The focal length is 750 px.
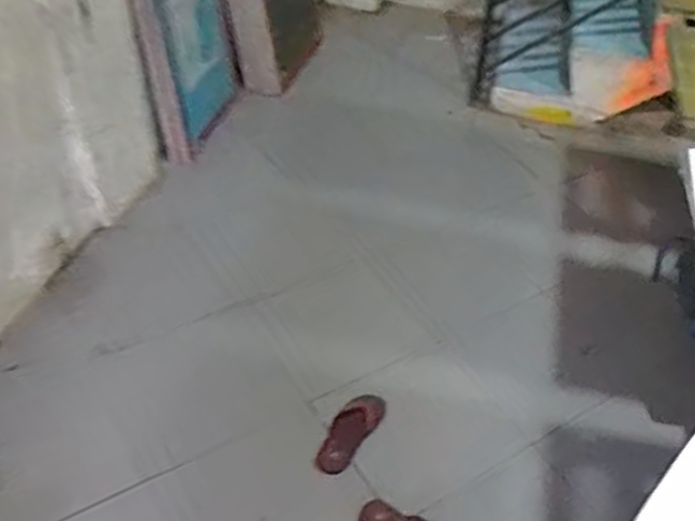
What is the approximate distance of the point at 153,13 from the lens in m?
2.252

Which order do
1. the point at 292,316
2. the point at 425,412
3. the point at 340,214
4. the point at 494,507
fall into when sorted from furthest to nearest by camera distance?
the point at 340,214
the point at 292,316
the point at 425,412
the point at 494,507

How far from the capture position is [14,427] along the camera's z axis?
6.151 ft

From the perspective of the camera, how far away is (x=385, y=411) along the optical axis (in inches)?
72.82

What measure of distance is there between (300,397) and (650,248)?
1.059 metres

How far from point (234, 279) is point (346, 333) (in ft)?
1.179

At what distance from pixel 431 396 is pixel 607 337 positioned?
1.668 ft

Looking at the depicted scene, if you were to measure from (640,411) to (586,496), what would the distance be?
0.286 metres

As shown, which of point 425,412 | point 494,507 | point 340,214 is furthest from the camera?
point 340,214

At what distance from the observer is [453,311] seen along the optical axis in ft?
7.061

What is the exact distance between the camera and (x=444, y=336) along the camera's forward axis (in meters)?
2.058

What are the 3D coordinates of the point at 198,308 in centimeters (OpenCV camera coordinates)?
(-38.8, 13.3, 213.0)

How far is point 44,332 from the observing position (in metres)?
2.011

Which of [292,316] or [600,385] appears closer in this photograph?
[600,385]

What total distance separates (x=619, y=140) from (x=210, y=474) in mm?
1903

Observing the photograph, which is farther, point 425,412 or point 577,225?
point 577,225

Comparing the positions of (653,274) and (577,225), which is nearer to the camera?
(653,274)

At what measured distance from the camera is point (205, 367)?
2.049 metres

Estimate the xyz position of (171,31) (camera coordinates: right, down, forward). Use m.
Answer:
(-0.501, -0.673, 2.356)

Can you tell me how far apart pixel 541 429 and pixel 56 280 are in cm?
130.3

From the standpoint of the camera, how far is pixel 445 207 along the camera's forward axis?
95.64 inches

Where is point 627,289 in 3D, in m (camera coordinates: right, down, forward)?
(0.783, 0.083, 1.988)

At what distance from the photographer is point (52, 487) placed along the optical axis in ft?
6.003
